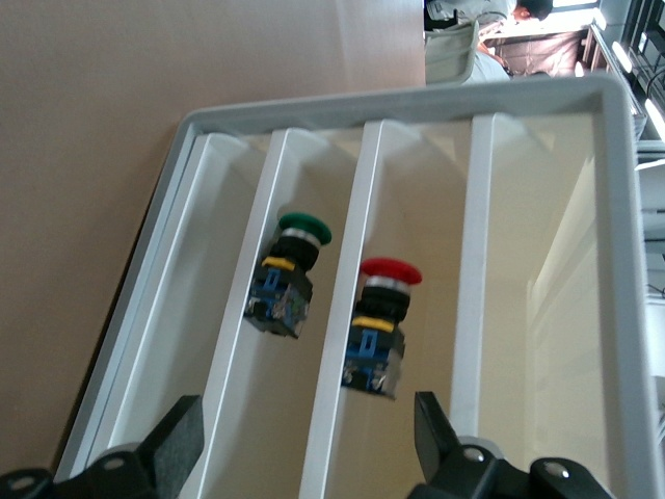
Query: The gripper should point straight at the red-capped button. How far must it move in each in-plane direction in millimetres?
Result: right by 40 millimetres and up by 48 millimetres
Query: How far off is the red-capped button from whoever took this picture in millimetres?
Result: approx. 232 millimetres
